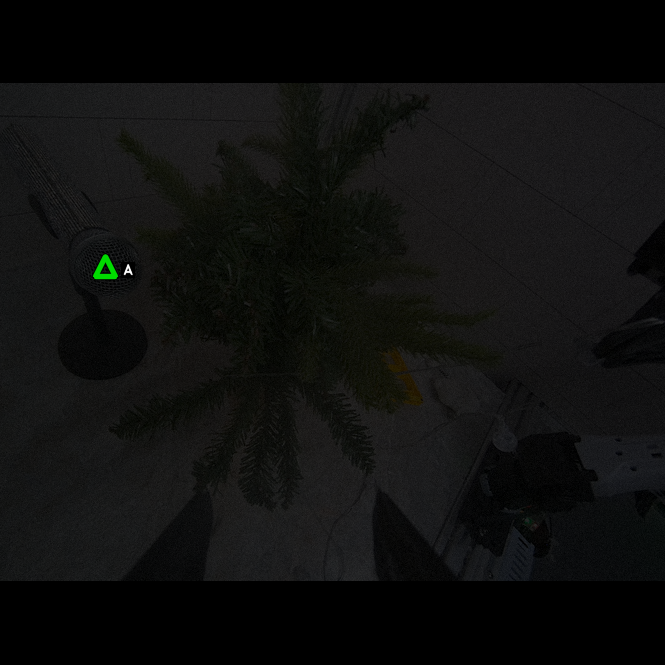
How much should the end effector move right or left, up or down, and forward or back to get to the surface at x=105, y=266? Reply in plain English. 14.9 cm left, 3.6 cm up and 16.2 cm forward to get there.
